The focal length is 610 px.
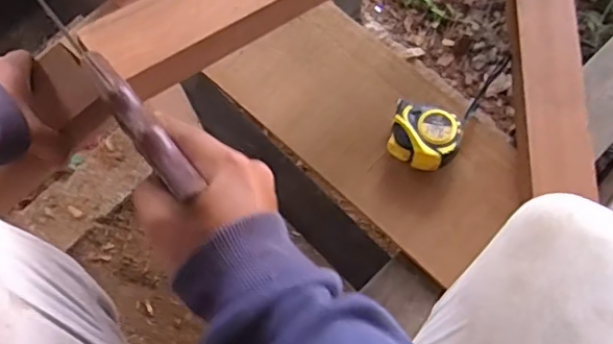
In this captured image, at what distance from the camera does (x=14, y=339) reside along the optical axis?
34.7 cm

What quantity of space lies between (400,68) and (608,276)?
1.406 ft

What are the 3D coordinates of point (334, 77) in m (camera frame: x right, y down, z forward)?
(0.035, -0.119, 0.768)

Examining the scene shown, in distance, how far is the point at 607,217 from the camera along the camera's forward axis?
428 millimetres

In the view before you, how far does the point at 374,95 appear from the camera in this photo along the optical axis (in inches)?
29.73

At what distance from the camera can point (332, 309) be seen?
0.330 metres

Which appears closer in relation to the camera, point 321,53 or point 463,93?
point 321,53

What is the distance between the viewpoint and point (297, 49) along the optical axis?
0.783 meters

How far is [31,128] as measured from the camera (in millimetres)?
468

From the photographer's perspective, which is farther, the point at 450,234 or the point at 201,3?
the point at 450,234

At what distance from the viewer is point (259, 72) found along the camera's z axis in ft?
2.528

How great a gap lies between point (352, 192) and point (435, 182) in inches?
3.81

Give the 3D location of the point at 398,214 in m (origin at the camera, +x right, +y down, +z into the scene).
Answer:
(0.106, 0.049, 0.704)

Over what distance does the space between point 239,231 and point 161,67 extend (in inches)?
9.52

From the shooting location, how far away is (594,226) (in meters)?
0.416

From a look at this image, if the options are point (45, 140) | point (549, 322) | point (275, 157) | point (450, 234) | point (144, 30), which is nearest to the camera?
point (549, 322)

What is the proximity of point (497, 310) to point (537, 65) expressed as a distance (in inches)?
16.03

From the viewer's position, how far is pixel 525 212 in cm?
44.9

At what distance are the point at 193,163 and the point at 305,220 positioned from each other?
0.525 meters

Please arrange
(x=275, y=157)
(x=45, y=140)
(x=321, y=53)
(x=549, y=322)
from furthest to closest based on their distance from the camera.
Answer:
(x=275, y=157), (x=321, y=53), (x=45, y=140), (x=549, y=322)

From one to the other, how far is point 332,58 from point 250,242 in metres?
0.468

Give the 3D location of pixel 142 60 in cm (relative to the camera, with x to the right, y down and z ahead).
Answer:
(-14.1, -9.5, 52.3)

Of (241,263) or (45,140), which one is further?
(45,140)
